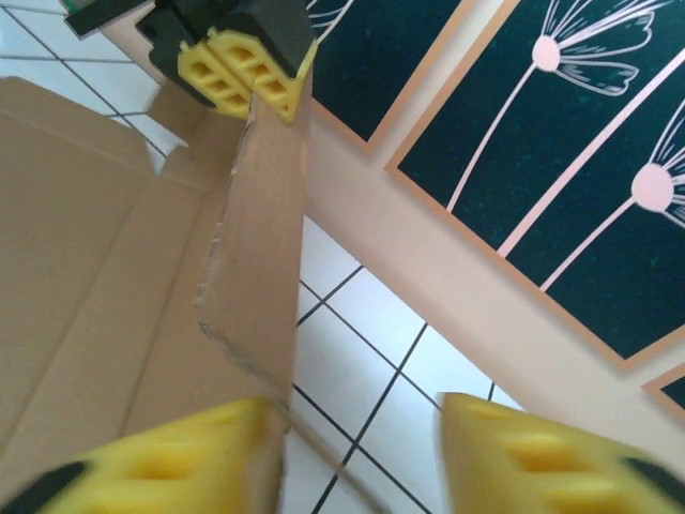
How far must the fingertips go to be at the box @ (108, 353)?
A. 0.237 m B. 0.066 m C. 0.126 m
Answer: A. 0.237 m
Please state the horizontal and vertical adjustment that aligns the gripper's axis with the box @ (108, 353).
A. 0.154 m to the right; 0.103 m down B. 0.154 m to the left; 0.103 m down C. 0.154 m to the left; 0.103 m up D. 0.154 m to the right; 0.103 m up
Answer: B. 0.154 m to the left; 0.103 m down
